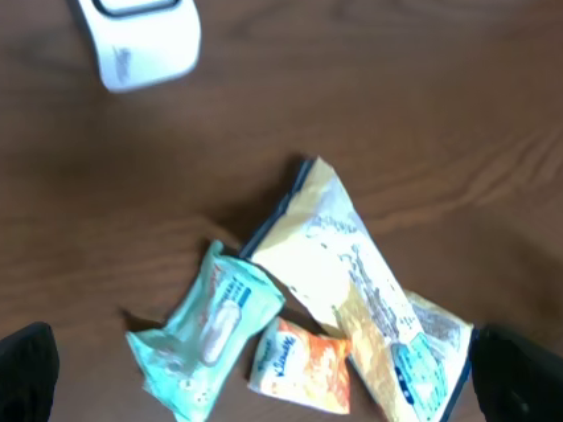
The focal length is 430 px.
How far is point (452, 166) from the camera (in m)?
0.453
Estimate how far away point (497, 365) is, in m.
0.084
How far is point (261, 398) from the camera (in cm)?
31.8
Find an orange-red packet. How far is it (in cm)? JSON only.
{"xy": [300, 373], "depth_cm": 29.2}
